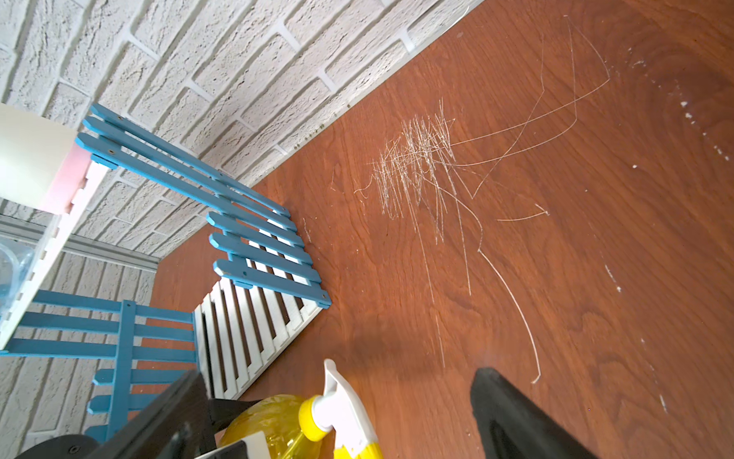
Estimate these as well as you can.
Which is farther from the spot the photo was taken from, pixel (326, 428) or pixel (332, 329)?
pixel (332, 329)
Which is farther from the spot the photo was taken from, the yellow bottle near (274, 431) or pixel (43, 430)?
pixel (43, 430)
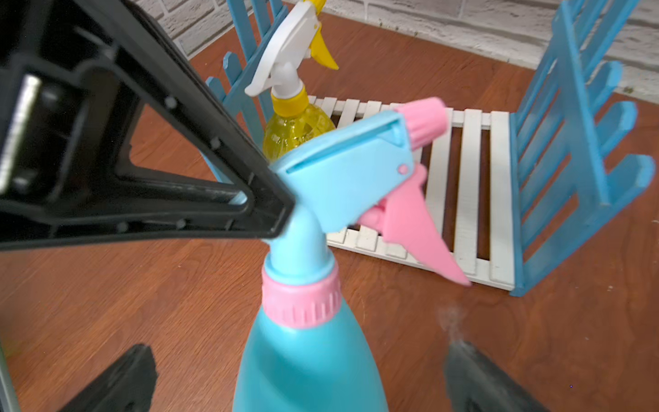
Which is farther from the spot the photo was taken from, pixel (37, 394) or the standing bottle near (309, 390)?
pixel (37, 394)
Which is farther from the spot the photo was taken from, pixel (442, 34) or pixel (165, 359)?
pixel (442, 34)
